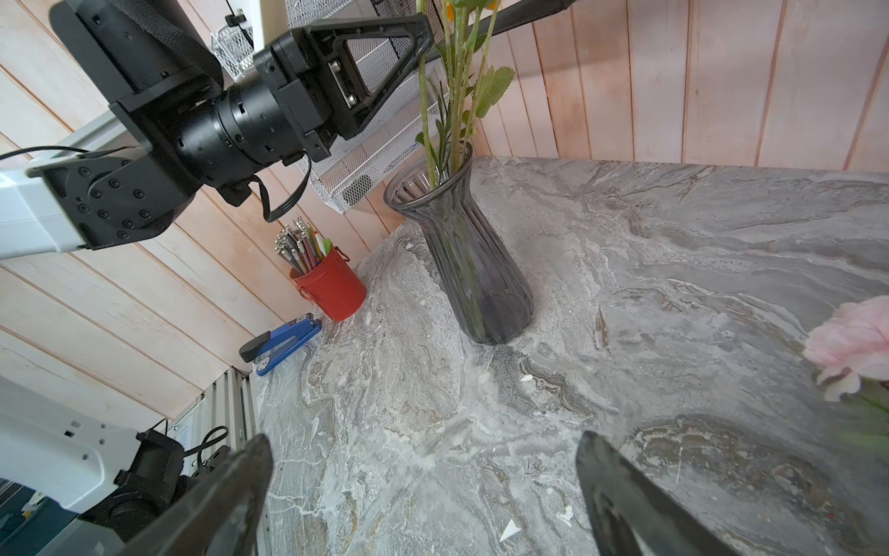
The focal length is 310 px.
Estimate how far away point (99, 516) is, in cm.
33.4
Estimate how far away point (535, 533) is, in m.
0.255
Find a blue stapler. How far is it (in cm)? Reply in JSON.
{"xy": [266, 350], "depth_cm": 60.4}
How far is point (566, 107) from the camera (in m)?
0.551
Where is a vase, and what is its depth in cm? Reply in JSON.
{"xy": [483, 279], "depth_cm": 35.6}
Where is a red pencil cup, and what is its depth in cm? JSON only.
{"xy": [331, 286], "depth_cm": 56.5}
